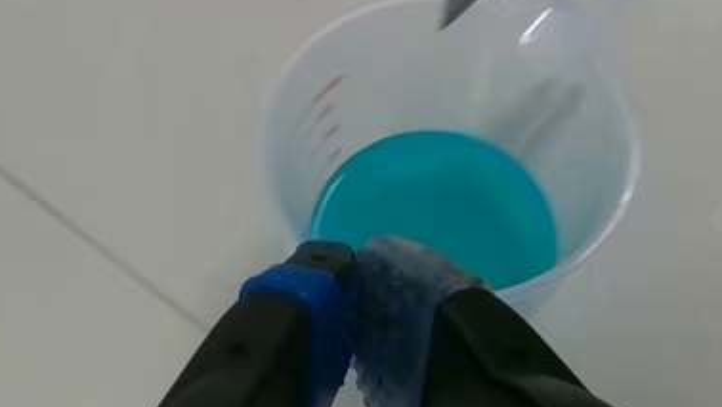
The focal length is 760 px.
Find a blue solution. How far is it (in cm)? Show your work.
Location: (447, 192)
Edges: (337, 172), (554, 231)
Span in pixels = √((554 − 337)² + (231 − 172)²) = 225 px
True span ≈ 7.3 cm
Depth = focal length × true span ÷ span in pixels = 760 × 7.3 ÷ 225 = 24.7 cm
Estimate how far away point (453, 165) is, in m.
0.255
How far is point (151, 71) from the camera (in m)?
0.322
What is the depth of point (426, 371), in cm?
9.9
